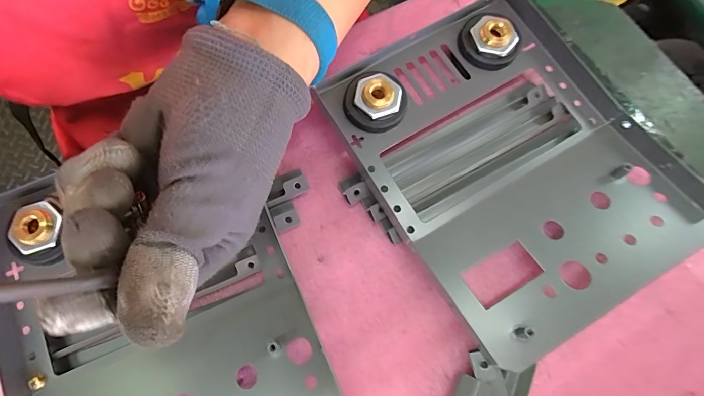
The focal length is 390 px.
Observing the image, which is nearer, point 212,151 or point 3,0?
point 212,151

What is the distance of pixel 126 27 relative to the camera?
0.641ft

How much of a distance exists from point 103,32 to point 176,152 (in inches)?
4.37

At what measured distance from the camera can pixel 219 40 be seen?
5.96 inches

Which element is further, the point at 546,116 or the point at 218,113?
the point at 546,116

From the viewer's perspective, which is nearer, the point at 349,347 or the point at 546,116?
the point at 349,347

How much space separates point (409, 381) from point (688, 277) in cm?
17.6

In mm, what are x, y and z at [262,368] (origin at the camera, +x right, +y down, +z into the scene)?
(-46, 88, 196)

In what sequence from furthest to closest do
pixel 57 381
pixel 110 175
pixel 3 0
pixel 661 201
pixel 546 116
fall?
pixel 546 116
pixel 661 201
pixel 57 381
pixel 3 0
pixel 110 175

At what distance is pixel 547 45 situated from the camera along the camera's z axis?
10.23 inches

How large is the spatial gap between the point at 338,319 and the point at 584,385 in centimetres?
13.7

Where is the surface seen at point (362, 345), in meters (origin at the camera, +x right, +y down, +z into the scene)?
(0.005, 0.083, 0.218)

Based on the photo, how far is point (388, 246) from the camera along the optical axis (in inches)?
9.22

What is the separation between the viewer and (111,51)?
8.00 inches

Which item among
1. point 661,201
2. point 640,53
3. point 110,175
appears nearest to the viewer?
point 110,175

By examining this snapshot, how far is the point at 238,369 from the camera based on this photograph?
0.643 feet

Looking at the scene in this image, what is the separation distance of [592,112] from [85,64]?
305 millimetres

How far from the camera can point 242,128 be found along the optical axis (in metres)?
0.144

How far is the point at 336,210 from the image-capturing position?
238mm

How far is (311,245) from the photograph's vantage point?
0.231m

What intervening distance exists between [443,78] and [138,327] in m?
0.220

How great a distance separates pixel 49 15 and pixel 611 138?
319mm

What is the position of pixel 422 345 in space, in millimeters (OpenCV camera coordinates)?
(38, 82, 220)
